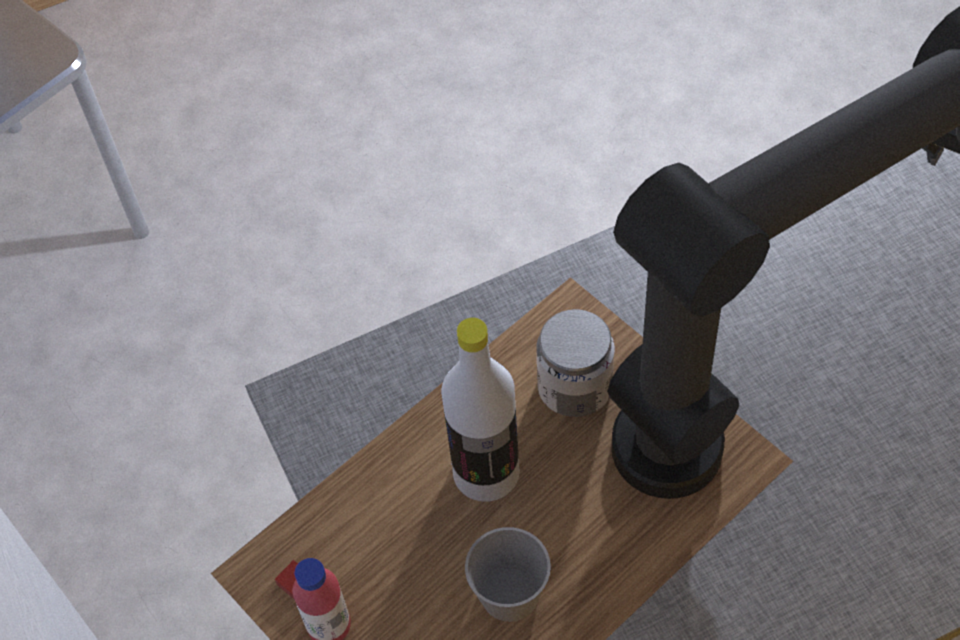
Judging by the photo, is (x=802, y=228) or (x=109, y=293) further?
(x=109, y=293)

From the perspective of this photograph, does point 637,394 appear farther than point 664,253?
Yes

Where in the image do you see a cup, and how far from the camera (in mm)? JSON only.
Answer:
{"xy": [508, 572], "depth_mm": 1618}

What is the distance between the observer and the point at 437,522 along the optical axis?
165.9 centimetres

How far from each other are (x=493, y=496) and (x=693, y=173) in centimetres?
49.2

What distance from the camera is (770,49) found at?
2.851m

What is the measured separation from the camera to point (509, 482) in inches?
65.16

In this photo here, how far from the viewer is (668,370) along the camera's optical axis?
4.847ft

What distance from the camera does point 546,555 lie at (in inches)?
60.99

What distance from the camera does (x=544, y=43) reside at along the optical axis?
2.888 metres

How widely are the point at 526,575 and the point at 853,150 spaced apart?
1.890 feet

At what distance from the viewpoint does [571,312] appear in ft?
5.497

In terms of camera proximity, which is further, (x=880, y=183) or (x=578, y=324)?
(x=880, y=183)

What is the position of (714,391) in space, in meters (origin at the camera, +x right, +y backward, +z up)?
(0.245, -1.546, -0.075)

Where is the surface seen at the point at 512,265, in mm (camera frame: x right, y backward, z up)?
(57, -2605, 96)

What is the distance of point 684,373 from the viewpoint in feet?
4.848

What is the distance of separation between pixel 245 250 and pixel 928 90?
1481 mm

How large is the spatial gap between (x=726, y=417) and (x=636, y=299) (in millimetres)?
270
